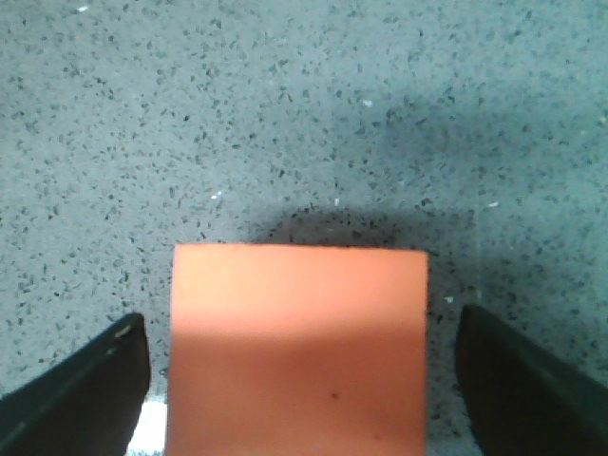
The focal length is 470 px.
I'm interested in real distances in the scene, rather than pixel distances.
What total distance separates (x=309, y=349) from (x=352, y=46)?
0.407 ft

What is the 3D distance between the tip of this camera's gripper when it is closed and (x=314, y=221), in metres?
0.06

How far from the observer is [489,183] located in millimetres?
169

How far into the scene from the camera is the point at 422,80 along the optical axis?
17.7 cm

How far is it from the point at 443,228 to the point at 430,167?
0.02 m

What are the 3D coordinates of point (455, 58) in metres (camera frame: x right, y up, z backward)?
(0.058, 0.060, -0.178)

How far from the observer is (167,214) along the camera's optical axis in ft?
0.57

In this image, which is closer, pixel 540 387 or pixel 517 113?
pixel 540 387

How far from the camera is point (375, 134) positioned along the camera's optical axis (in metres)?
0.17

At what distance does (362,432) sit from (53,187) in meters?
0.14

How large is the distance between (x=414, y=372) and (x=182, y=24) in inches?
6.16

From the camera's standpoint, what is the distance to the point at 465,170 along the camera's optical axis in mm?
170

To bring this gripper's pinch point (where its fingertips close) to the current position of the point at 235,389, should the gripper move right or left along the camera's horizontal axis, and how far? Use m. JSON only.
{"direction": "left", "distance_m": 0.017}

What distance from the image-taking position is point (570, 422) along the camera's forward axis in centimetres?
7.1

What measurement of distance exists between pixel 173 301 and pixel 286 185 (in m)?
0.08

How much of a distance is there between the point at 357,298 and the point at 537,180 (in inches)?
3.95

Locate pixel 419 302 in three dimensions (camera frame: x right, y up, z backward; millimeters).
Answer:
(26, -19, -104)

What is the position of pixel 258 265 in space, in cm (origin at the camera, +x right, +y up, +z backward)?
(-1.0, -1.1, -10.7)

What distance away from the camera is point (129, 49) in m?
0.19

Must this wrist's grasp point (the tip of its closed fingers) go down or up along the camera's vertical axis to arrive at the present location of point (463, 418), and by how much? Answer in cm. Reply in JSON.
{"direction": "down", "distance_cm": 3.5}

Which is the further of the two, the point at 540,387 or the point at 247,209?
the point at 247,209

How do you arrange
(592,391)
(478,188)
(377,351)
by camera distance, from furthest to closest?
(478,188), (377,351), (592,391)

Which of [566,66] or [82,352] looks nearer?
[82,352]

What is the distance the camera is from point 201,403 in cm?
10.3

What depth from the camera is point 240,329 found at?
0.10 metres

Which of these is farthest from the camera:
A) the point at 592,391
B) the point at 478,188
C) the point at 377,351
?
the point at 478,188

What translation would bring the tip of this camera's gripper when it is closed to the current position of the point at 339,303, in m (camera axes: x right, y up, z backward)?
(0.006, 0.013, 0.012)
